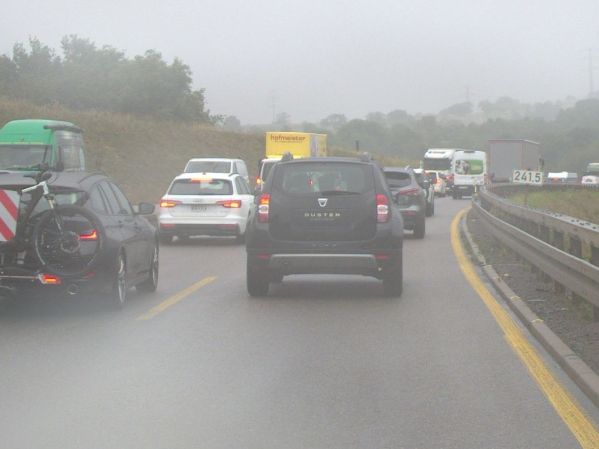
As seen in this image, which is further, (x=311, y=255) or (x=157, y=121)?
(x=311, y=255)

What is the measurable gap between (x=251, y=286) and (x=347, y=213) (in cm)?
132

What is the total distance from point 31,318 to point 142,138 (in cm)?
197

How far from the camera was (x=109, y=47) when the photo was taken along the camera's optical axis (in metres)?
17.2

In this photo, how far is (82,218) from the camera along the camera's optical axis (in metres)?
17.2

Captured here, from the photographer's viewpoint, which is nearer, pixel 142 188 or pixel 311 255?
pixel 142 188

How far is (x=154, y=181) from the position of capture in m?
17.2

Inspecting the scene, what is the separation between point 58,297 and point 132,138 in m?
1.63

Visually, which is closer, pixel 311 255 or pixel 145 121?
pixel 145 121

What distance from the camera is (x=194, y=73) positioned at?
17.3 metres

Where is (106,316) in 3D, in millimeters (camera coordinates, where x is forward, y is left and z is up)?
(17357, 1833, -867)

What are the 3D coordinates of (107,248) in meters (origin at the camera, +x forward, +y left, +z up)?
(17.24, 1.81, -0.23)

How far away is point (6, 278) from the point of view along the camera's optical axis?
17085 millimetres

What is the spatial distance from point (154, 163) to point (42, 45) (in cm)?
151

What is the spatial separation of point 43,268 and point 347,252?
4013mm

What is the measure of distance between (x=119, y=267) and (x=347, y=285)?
11.9ft

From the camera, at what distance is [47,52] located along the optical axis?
17.1 m

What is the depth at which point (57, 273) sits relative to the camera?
1709cm

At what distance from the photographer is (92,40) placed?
17.2m

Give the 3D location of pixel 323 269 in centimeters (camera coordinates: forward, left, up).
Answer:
(2019, -26, -50)

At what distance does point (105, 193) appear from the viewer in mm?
17325
